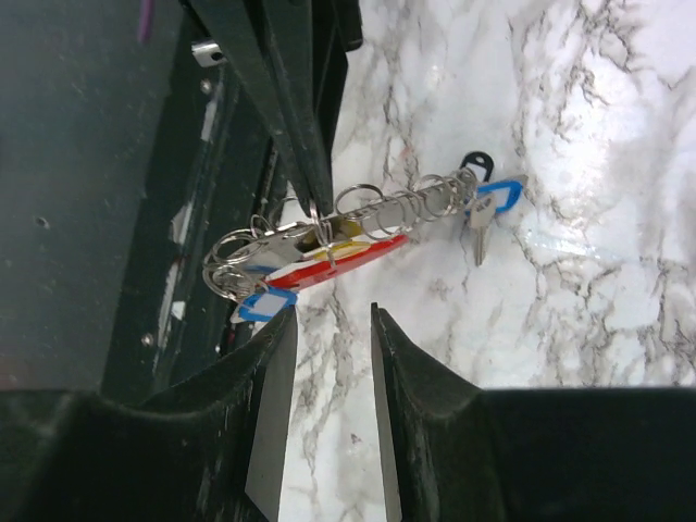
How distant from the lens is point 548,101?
0.29m

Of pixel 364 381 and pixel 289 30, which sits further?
pixel 364 381

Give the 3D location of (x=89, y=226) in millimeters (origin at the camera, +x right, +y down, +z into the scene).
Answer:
(-266, -37, 431)

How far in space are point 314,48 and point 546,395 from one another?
0.17 metres

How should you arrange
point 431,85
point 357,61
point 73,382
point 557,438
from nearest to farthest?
point 557,438, point 431,85, point 357,61, point 73,382

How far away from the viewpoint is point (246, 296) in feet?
0.64

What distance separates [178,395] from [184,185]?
1.146 ft

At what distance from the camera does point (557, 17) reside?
0.956 feet

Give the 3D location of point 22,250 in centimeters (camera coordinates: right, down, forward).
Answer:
(-36.3, -1.4, 46.6)

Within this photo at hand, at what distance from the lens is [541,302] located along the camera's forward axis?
11.18 inches

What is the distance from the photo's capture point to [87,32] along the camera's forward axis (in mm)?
452

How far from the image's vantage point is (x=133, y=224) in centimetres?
41.0

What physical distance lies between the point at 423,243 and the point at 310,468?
196 millimetres

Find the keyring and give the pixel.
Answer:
[337, 259]

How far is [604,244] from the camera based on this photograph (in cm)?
27.3

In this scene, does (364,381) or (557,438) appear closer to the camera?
(557,438)

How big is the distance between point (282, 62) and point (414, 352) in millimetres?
110

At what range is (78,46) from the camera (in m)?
0.46
